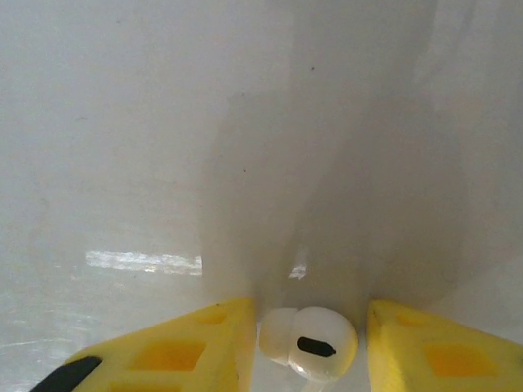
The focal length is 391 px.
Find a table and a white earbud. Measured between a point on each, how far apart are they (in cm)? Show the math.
Table: pixel (308, 88), depth: about 7.1 cm
White earbud: pixel (308, 340), depth: about 8.1 cm
Offset across the image: about 5.0 cm
Depth offset = 8.1 - 7.1 = 1.0 cm
Total distance = sqrt(offset across the image^2 + depth offset^2) = sqrt(5.0^2 + 1.0^2) = 5.1 cm
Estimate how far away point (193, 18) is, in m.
0.067
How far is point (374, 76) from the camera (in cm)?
6.9
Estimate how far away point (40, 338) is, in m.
0.106
